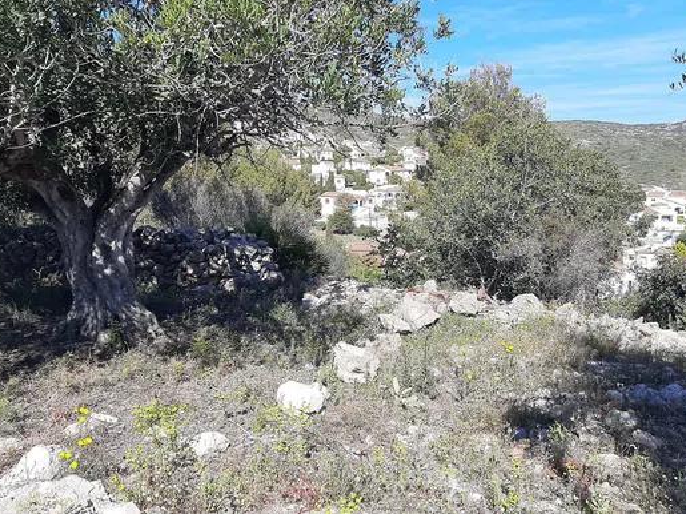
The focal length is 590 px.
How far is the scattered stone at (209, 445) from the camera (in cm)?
477.3
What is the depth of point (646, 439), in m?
5.000
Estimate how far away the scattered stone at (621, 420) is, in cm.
539.8
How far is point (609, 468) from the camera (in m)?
4.559
